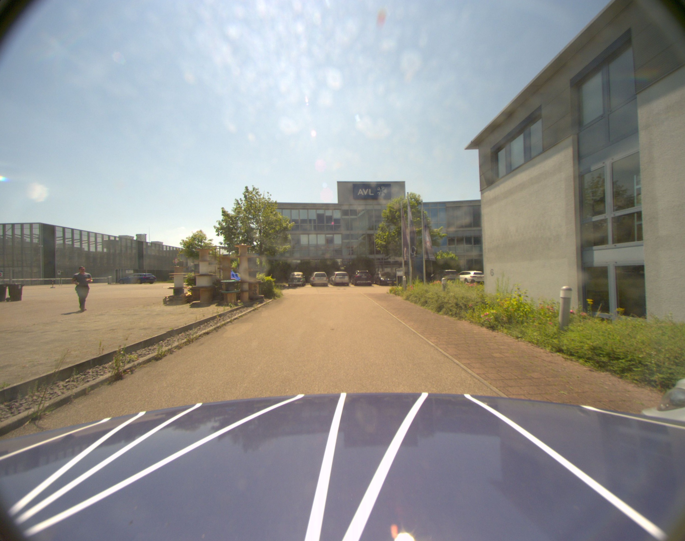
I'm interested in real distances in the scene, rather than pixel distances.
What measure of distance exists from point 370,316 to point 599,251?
7.75 m

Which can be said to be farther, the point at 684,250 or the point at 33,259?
the point at 33,259

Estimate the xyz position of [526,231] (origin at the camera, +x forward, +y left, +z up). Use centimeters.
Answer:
(1080, -819, 188)

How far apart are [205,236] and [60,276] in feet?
87.8

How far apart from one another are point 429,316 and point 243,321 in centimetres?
667

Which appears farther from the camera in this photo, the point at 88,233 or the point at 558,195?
the point at 88,233

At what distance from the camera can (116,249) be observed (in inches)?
1837

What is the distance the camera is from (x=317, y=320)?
839 cm

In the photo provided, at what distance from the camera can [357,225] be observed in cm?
3723

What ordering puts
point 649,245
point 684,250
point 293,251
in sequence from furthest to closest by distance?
point 293,251 → point 649,245 → point 684,250

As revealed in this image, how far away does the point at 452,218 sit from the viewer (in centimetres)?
3541

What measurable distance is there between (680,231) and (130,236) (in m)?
75.5

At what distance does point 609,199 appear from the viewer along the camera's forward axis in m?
7.48

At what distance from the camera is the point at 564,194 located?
8862mm

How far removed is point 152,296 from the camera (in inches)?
633

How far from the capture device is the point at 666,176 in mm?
6029

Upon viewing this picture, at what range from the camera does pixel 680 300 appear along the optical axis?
5850 millimetres

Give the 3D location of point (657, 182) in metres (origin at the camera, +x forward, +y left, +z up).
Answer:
(6.21, -8.10, 2.34)

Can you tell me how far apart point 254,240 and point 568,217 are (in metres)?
22.4

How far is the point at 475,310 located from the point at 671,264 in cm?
455

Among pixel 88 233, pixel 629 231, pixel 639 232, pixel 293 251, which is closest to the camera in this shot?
pixel 639 232

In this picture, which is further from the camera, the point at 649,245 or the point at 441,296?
the point at 441,296

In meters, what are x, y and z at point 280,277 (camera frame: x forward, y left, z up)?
(29.81, 7.88, -0.49)
